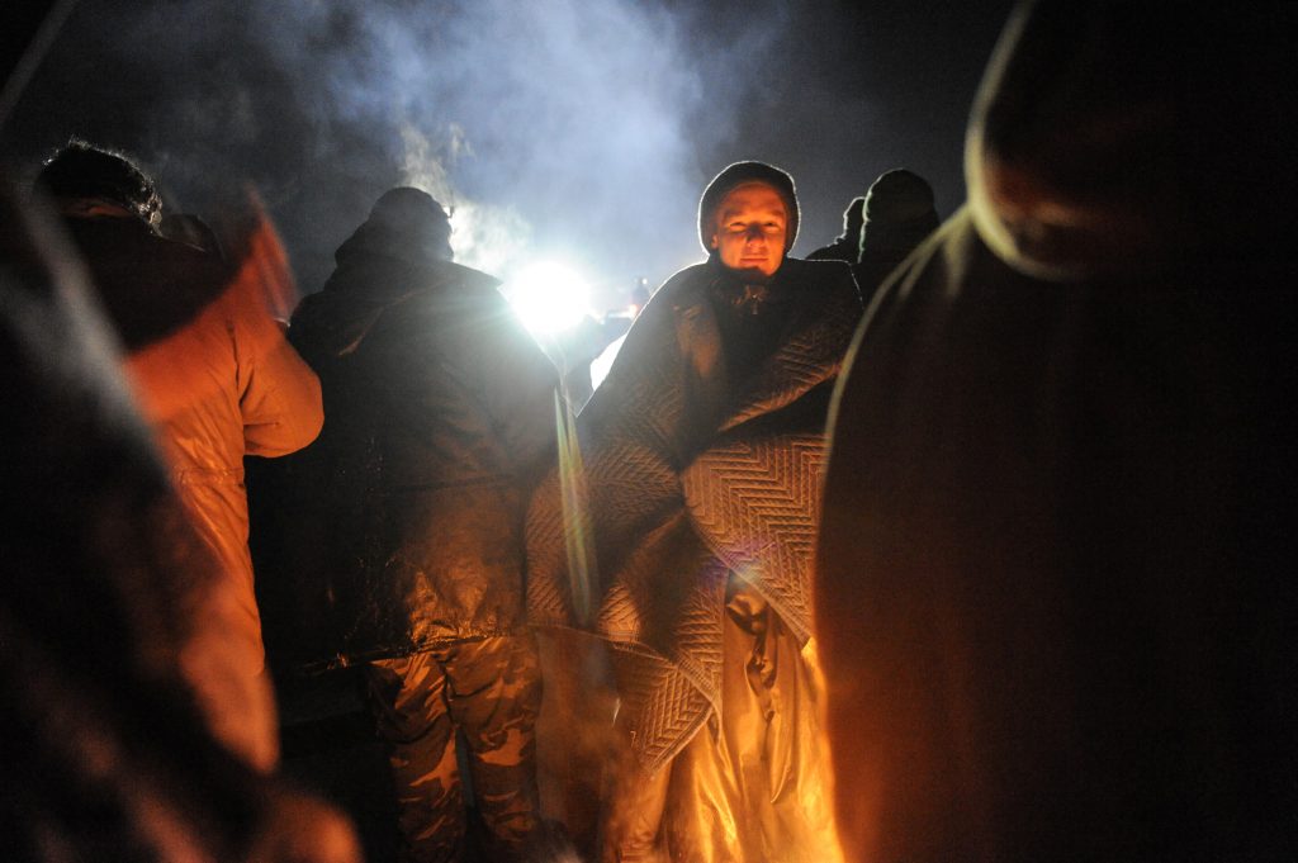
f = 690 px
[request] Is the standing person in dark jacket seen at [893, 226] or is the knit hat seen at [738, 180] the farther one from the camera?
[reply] The standing person in dark jacket.
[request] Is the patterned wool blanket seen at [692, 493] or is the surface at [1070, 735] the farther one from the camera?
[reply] The patterned wool blanket seen at [692, 493].
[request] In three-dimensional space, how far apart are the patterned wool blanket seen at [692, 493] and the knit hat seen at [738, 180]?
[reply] Roughly 70.2 centimeters.
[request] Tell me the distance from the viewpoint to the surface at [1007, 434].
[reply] Roughly 59.3 centimeters.
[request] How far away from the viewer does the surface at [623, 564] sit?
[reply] Roughly 144.6 centimeters.
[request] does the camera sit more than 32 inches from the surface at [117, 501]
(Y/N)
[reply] Y.
